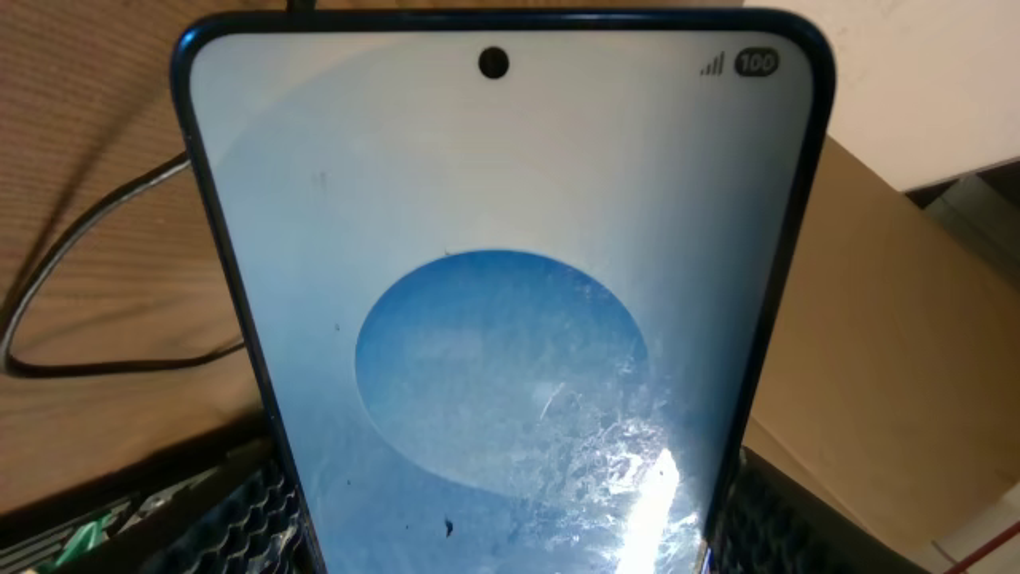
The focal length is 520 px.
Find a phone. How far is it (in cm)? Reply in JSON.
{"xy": [504, 184], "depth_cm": 6.6}
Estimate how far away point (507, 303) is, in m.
0.073
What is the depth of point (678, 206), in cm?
6.7
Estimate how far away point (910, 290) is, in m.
0.795
